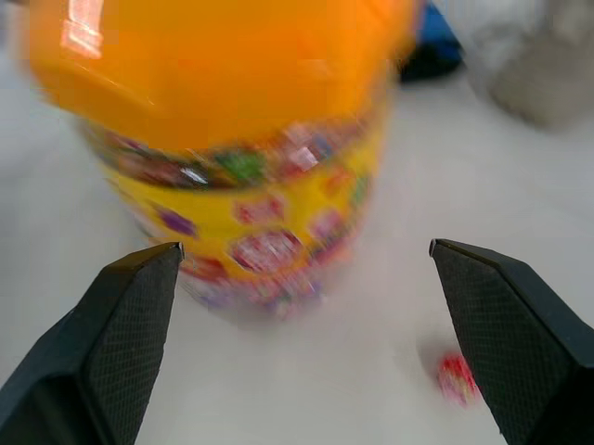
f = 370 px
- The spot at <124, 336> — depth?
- The camera is 6.7 centimetres from the spot at <124, 336>.
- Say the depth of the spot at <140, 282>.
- The depth is 7.5 centimetres.
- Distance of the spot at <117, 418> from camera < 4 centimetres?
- No
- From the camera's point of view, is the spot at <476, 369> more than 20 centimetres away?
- No
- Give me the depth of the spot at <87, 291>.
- I'd say 6.9 centimetres.
